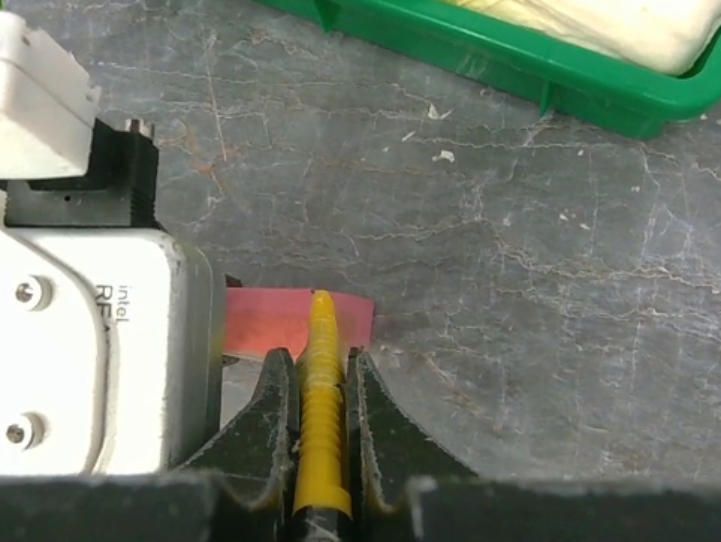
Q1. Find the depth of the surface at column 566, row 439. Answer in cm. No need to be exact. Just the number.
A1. 26

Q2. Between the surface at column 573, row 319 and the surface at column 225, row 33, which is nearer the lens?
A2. surface at column 573, row 319

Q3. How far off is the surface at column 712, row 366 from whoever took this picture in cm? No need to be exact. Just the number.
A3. 25

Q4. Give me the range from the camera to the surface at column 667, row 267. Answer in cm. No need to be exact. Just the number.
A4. 27

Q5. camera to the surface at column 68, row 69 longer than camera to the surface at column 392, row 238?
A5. no

